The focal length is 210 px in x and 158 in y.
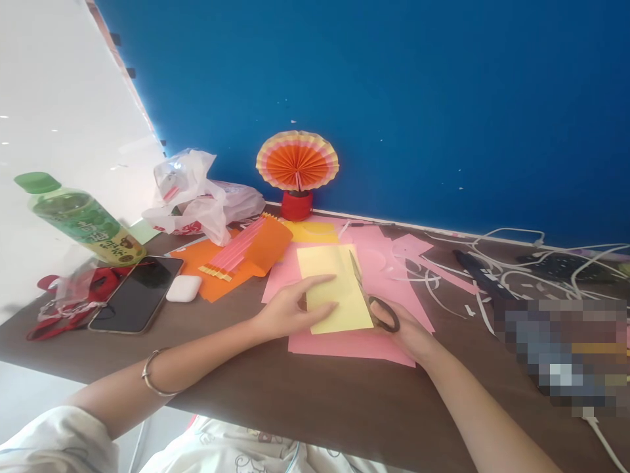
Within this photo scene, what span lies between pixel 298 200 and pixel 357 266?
236mm

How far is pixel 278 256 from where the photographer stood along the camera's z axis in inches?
15.13

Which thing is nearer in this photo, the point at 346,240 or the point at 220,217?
the point at 220,217

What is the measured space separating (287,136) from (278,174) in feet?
0.282

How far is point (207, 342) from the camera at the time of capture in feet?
0.742

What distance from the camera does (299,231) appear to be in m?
0.466

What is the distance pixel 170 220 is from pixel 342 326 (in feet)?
1.111

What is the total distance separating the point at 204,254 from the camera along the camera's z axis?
0.379 metres

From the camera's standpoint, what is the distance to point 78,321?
0.831 feet

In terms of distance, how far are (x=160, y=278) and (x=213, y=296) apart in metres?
0.196

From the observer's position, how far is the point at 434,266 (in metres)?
0.459

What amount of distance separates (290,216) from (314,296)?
0.876ft

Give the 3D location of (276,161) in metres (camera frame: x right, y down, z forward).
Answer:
(-0.068, -0.172, 0.357)

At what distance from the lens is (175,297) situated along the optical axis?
296 millimetres

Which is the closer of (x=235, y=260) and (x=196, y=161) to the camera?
(x=196, y=161)

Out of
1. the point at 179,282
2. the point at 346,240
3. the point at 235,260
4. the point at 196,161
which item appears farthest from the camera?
the point at 346,240

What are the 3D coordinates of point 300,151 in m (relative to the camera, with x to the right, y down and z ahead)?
(-0.025, -0.186, 0.343)

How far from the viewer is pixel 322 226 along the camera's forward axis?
1.617ft

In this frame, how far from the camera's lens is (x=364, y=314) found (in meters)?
0.277

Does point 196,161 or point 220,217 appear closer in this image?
point 196,161

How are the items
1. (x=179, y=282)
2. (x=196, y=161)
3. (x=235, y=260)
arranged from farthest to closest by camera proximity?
(x=235, y=260) > (x=179, y=282) > (x=196, y=161)

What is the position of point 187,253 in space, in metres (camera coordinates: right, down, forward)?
(-0.245, 0.045, 0.374)

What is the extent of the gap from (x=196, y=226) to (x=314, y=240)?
0.247 m
